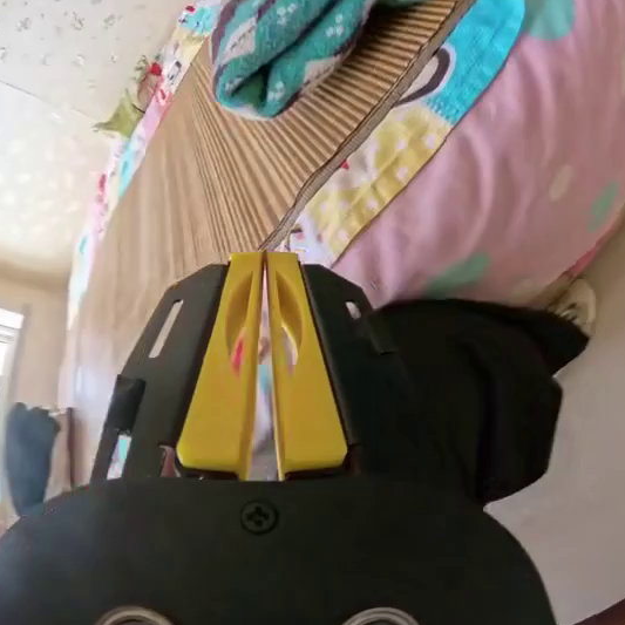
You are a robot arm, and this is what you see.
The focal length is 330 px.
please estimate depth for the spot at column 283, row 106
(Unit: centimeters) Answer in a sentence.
The distance between the lens and the spot at column 283, row 106 is 29.9 cm.

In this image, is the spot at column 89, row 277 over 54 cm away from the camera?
Yes.

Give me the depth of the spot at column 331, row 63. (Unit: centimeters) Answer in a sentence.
The camera sees the spot at column 331, row 63 at a depth of 26.9 cm.

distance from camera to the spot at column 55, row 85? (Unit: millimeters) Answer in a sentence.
Looking through the camera, the spot at column 55, row 85 is about 1196 mm away.

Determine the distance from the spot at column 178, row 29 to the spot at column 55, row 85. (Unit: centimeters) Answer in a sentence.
The straight-line distance between the spot at column 178, row 29 and the spot at column 55, row 85 is 81.9 cm.

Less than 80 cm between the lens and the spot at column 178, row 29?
No.

